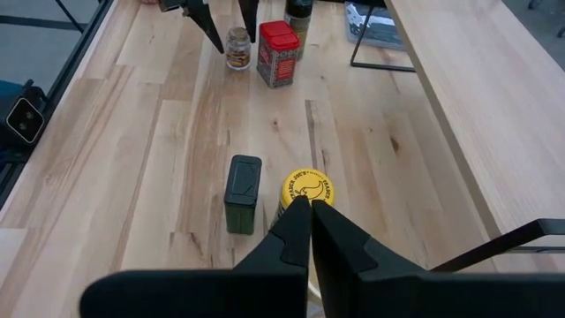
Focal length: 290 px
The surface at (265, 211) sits 35.6 cm from the camera.
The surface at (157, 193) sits 35.1 cm from the camera.
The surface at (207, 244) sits 32.5 cm from the camera.
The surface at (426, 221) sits 37.8 cm from the camera.
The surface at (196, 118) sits 42.4 cm from the camera.
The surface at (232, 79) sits 48.0 cm from the camera.
